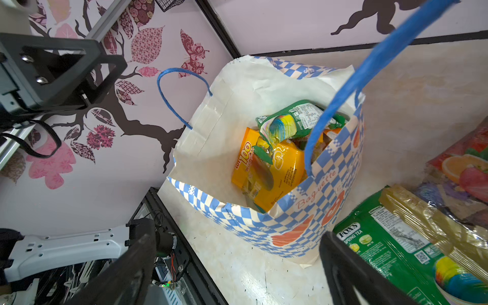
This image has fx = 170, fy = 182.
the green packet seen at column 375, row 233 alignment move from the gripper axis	Right by 22 centimetres, then down by 15 centimetres
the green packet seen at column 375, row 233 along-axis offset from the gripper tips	13 centimetres
